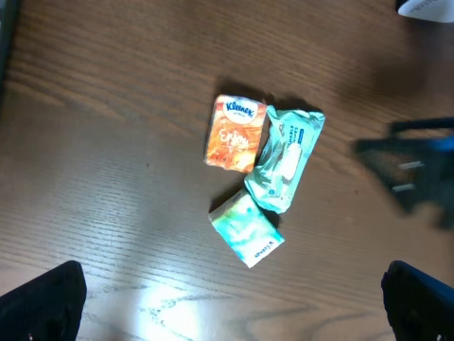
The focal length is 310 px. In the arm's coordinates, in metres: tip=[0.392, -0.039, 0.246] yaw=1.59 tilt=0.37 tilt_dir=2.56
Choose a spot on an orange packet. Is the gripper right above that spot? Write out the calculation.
Orange packet: at (238, 113)
Going straight down, the gripper lands at: (182, 166)
Error right in the picture ≈ 0.056 m
Error up in the picture ≈ 0.058 m
Picture right, in the arm's axes = (cos(yaw), sin(yaw)) = (cos(1.59), sin(1.59)) = (-0.019, 1.000)
Picture up, in the arm's axes = (-sin(yaw), cos(yaw)) = (-1.000, -0.019)
Move = error right × picture right + error up × picture up = 0.056 × (-0.019, 1.000) + 0.058 × (-1.000, -0.019) = (-0.059, 0.055) m
Target = tip + move = (0.392, -0.039) + (-0.059, 0.055) = (0.333, 0.016) m
Distance to move = √((-0.059)² + 0.055²) = 0.081 m
Lined up (within 0.02 m)? 0.081 ≥ 0.02, so no
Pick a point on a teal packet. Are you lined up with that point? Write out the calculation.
Teal packet: at (271, 180)
Going straight down, the gripper lands at: (182, 166)
Error right in the picture ≈ 0.093 m
Error up in the picture ≈ -0.013 m
Picture right, in the arm's axes = (cos(yaw), sin(yaw)) = (cos(1.59), sin(1.59)) = (-0.019, 1.000)
Picture up, in the arm's axes = (-sin(yaw), cos(yaw)) = (-1.000, -0.019)
Move = error right × picture right + error up × picture up = 0.093 × (-0.019, 1.000) + (-0.013) × (-1.000, -0.019) = (0.011, 0.093) m
Target = tip + move = (0.392, -0.039) + (0.011, 0.093) = (0.403, 0.054) m
Distance to move = √(0.011² + 0.093²) = 0.094 m
Lined up (within 0.02 m)? 0.094 ≥ 0.02, so no
